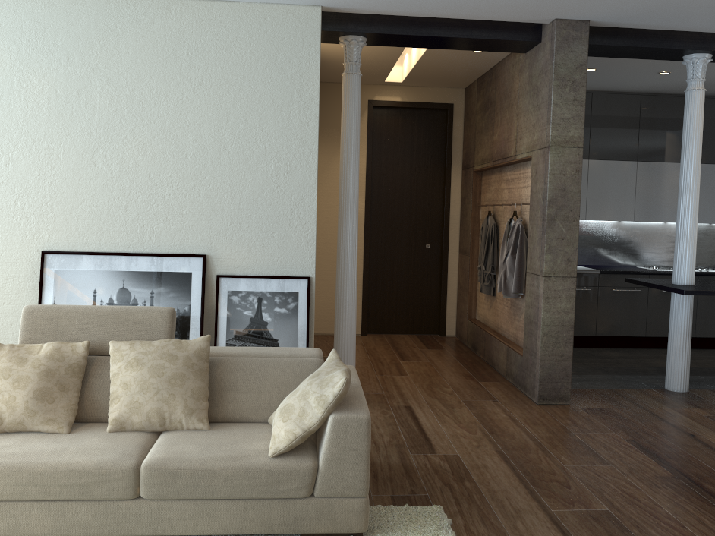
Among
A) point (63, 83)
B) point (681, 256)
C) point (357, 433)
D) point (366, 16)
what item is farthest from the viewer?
point (681, 256)

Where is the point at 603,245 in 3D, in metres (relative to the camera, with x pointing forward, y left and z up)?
(8.43, -3.08, 0.28)

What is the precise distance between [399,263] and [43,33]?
4663 millimetres

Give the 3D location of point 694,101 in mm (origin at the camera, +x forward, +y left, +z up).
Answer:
(5671, -2863, 1414)

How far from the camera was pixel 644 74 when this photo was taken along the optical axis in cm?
697

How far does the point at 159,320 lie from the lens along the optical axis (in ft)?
11.8

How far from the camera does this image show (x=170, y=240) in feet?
16.5

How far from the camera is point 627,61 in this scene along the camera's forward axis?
6419mm

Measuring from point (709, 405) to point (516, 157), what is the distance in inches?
102

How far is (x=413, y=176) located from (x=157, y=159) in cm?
384

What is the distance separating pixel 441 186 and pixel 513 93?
7.15 ft

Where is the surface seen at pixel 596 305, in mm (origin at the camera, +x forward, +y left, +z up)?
(7671, -2736, -429)

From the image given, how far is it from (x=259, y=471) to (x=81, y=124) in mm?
3167

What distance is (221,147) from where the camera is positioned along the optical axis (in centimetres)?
499

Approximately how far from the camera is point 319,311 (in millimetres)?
8095

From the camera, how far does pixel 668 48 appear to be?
216 inches

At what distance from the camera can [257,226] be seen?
199 inches

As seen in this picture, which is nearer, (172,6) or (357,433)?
(357,433)

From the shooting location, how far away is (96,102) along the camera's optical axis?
4896 millimetres

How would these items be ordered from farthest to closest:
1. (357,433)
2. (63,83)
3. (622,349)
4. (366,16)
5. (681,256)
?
(622,349), (681,256), (366,16), (63,83), (357,433)

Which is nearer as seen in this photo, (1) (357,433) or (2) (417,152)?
(1) (357,433)

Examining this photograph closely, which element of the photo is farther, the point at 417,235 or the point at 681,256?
the point at 417,235

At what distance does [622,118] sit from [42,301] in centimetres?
653
